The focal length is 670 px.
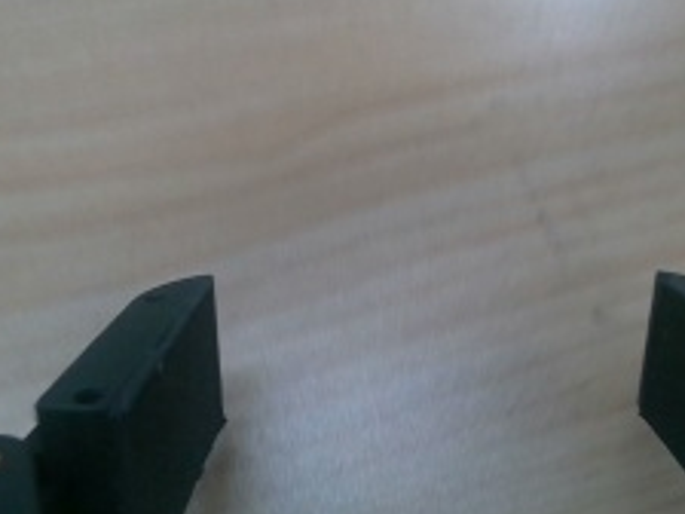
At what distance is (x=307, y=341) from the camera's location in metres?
0.124

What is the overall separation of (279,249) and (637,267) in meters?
0.072

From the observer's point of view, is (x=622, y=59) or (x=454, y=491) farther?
(x=622, y=59)

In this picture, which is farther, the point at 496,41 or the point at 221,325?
the point at 496,41

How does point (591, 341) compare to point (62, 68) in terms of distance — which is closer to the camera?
point (591, 341)

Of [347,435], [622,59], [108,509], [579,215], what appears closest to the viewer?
[108,509]

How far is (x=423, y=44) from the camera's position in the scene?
16.0 cm

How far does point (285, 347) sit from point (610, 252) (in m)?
0.067

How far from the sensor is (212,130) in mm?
148

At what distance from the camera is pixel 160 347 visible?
77mm

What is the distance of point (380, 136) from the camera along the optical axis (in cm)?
14.6

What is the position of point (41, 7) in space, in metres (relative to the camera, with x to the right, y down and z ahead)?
(-0.072, -0.060, 0.163)

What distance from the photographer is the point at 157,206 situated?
138 mm

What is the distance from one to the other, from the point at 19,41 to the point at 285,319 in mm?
95

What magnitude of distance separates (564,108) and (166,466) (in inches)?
4.61

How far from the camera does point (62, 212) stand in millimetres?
137

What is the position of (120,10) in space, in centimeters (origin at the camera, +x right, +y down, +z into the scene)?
(-5.3, -5.9, 16.3)

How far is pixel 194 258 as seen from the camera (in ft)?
0.435

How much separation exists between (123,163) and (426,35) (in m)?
0.077

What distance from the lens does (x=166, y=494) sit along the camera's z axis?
3.00 inches

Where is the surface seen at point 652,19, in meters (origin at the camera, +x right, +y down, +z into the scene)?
(0.077, -0.059, 0.164)

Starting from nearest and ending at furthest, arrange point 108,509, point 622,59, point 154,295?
point 108,509 → point 154,295 → point 622,59
